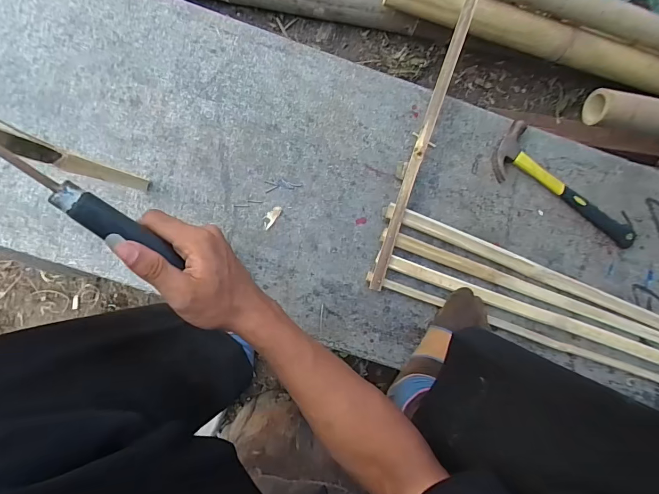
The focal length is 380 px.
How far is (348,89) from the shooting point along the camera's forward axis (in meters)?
0.621

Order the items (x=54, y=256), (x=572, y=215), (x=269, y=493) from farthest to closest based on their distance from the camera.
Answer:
(x=572, y=215), (x=54, y=256), (x=269, y=493)

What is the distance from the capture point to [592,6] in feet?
2.457

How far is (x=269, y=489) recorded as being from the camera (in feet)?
1.676

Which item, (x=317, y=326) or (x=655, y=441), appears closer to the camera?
(x=655, y=441)

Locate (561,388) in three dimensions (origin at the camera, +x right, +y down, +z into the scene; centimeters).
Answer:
(22.0, 13.4, 36.2)

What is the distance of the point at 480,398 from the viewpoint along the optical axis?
42.6cm

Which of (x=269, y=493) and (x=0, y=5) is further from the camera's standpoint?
(x=0, y=5)

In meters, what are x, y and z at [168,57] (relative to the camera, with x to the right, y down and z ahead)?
(-0.253, -0.297, 0.600)

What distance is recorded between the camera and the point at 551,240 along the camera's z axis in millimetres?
635

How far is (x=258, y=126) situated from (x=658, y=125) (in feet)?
2.642

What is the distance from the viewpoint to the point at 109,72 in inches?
23.32

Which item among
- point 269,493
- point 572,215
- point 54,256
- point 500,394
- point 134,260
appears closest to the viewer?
point 134,260

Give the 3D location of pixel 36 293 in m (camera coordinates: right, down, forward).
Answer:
(-0.637, 0.100, 0.834)

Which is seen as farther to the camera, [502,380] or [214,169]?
[214,169]

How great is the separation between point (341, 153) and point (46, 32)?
488 mm

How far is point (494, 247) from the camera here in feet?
2.017

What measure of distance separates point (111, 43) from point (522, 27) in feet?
2.516

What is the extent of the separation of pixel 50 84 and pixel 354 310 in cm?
58.0

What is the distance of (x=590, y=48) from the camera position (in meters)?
0.777

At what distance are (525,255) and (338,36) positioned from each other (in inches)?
25.82

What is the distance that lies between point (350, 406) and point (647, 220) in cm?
63.6

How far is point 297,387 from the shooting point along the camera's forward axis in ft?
1.134
